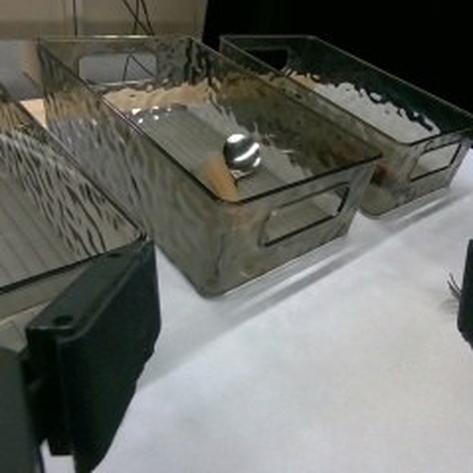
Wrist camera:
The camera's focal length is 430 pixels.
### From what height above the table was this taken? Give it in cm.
~20.7 cm

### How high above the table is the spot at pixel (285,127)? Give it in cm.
~4.9 cm

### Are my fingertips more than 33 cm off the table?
no

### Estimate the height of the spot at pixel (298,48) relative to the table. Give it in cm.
~5.7 cm

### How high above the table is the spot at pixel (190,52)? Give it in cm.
~6.1 cm

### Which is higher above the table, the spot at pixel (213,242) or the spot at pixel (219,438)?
the spot at pixel (213,242)

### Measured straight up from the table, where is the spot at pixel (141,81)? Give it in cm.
~3.0 cm

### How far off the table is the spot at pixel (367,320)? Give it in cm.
~0.0 cm

